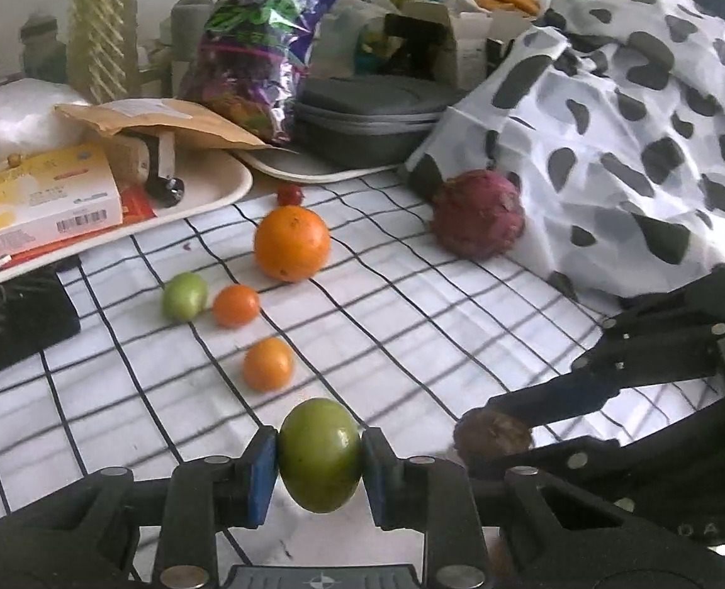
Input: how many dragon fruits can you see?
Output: just one
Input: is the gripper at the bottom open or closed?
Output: it's closed around a green oval fruit.
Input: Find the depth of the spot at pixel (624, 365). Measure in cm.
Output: 16.6 centimeters
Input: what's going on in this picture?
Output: a black gripper is holding a green oval fruit over a black and white checked tablecloth with other fruit on it, while another dark gripper holds something brown and round at the right and assorted packages sit at the back.
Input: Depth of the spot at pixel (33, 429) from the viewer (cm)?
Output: 19.5 centimeters
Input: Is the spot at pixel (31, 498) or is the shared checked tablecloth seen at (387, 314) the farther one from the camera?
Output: the shared checked tablecloth seen at (387, 314)
